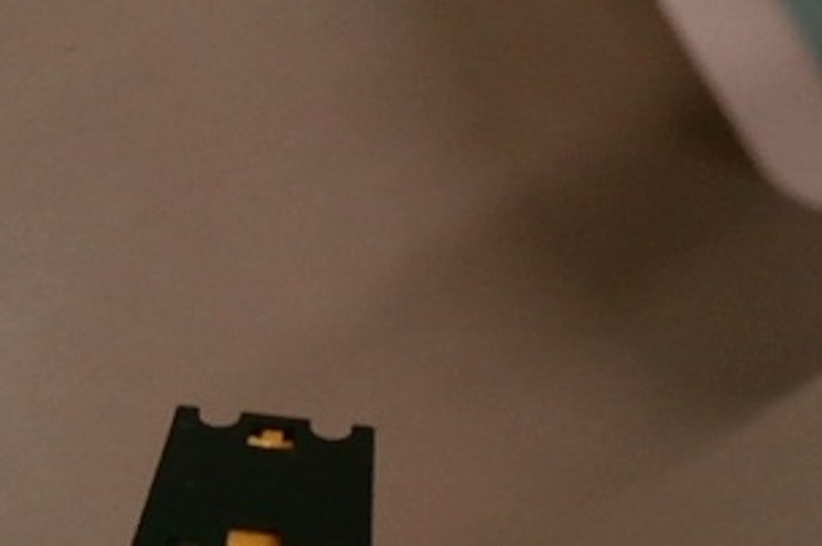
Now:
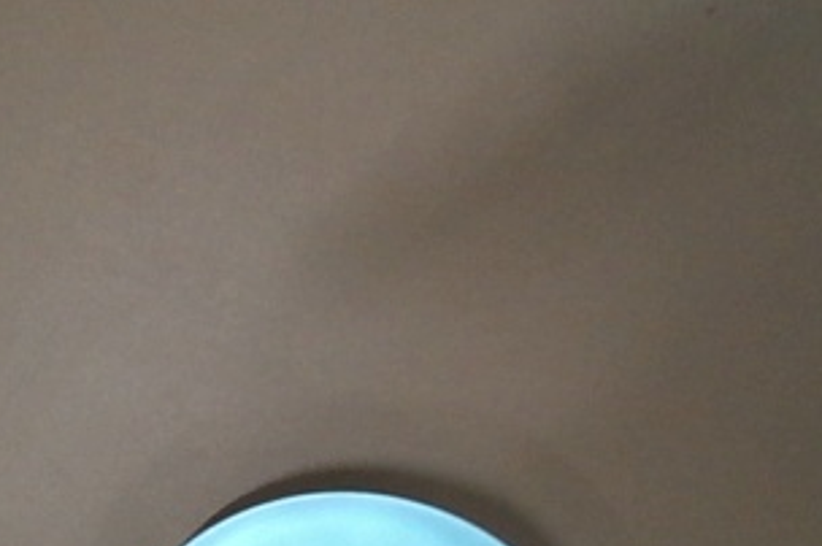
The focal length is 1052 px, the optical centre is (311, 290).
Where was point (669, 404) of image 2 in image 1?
[2, 409]
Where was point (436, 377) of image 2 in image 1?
out of view
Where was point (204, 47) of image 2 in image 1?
out of view
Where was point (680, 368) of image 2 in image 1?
[15, 378]
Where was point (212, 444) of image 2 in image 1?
out of view
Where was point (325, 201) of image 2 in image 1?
out of view
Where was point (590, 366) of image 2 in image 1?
out of view
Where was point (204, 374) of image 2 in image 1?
out of view
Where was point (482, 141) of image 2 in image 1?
out of view
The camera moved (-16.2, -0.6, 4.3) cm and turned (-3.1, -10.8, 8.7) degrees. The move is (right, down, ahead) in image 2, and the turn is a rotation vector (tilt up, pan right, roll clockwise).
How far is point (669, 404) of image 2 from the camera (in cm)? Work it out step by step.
In image 1: (2, 409)
Lens distortion: small
With the camera's turn undone = (2, 409) rotated by (3.1, 10.8, -8.7) degrees = (225, 377)
Parallax in x = 225 − 669 = -444 px
Pixels from centre = 225 − 311 = -86 px
Depth = (focal length × move right − pixels from centre × move ahead) / parallax = (1052 × (-16.2) − (-86) × 4.3) / (-444) = (-17042.4 − (-369.8)) / (-444) = -16672.6 / (-444) = 37.6 cm
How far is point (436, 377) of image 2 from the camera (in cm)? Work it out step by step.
In image 1: out of view, so can't triangulate
Depth ≈ 38.0 cm
